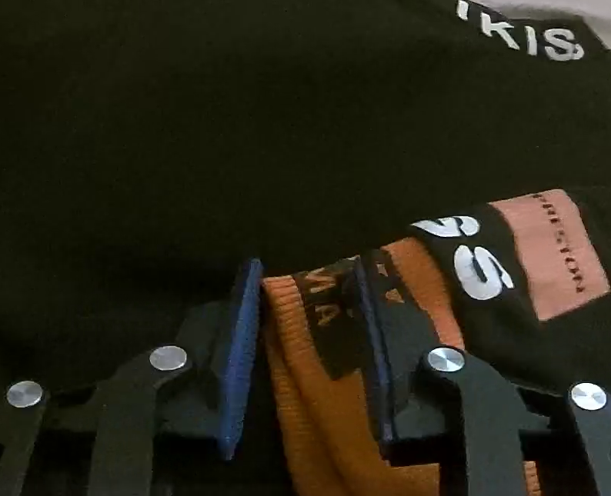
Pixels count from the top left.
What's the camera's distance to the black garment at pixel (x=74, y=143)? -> approx. 11.6 centimetres
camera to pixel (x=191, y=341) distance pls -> approx. 9.2 centimetres
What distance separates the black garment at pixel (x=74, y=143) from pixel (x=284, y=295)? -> approx. 6.9 centimetres
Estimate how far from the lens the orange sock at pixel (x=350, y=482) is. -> approx. 9.9 centimetres
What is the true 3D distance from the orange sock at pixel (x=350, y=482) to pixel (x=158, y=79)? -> approx. 12.1 centimetres
